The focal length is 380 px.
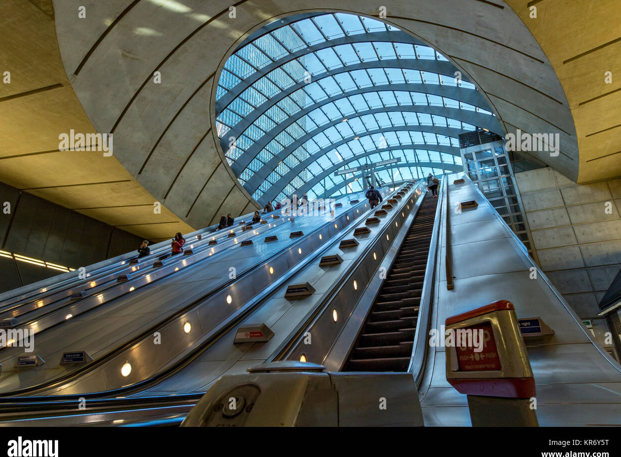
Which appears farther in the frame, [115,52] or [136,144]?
[136,144]

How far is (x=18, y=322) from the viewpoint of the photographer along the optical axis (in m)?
7.45

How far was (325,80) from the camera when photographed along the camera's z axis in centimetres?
3208

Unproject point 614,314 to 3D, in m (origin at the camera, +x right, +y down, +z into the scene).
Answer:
(10.90, 3.08, 13.84)

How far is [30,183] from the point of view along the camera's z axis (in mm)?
15675

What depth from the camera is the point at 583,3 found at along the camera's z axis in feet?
30.7

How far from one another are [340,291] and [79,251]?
16.7m

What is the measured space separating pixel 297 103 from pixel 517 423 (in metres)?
33.8

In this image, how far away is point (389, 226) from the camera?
37.8 feet

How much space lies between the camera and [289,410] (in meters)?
1.55

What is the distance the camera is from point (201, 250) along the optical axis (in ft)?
44.2

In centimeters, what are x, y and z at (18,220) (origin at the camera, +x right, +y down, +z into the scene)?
(-1207, -33, 1585)

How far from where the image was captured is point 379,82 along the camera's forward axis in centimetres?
3155

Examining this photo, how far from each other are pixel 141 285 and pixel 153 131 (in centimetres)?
926

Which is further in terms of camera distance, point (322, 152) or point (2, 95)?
point (322, 152)

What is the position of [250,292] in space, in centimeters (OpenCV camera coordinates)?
(-127, 135, 811)

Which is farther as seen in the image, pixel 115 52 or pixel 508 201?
pixel 508 201

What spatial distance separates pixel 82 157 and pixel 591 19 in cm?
1611

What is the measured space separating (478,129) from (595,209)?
448 inches

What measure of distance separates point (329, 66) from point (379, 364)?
28909 mm

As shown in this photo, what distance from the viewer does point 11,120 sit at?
1169 cm
